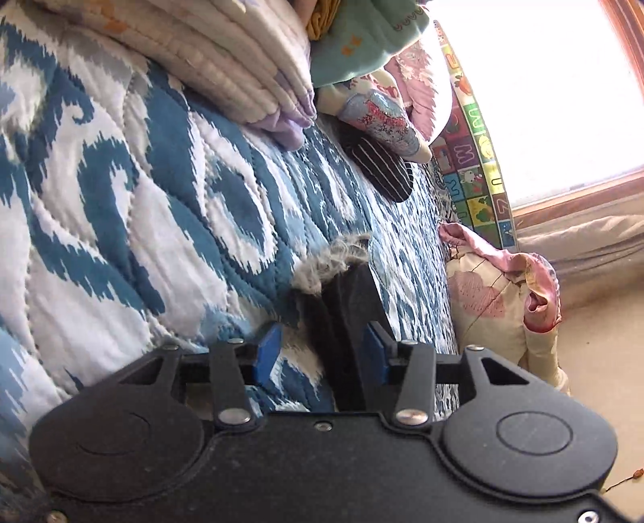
Q: In three-dimensional space, how far apart are the point at 300,237 and the point at 444,167? Roughly is fine. Tell me briefly.
A: About 160 centimeters, straight-line.
Q: distance from camera to the point at 300,237? Roughly is fine. Answer in a sentence.
A: The point at 300,237 sits about 20 centimeters away.
Q: Which of the point at 325,195 and the point at 529,392 is the camera farther from? Answer in a sentence.
A: The point at 325,195 sits farther back.
Q: What's the camera's distance to the point at 444,167? Roughly is fine. Tell me briefly.
A: Roughly 154 centimeters from the viewpoint.
Q: Okay, how far behind the point at 106,386 does the point at 242,275 sit? Roughly is fine. Answer in a sentence.
A: Depth difference is 9 centimeters.
Q: So how far away from us is the point at 79,173 in this picture? Roughly is fine. Answer in a sentence.
A: Its depth is about 8 centimeters.
Q: distance from the point at 242,275 to the point at 325,195? Roughly is fine. Answer in a sentence.
A: That's roughly 13 centimeters.
Q: I'm wondering how far the point at 79,173 is from the point at 529,392. Roughly is fine. Tell me briefly.
A: Around 16 centimeters.
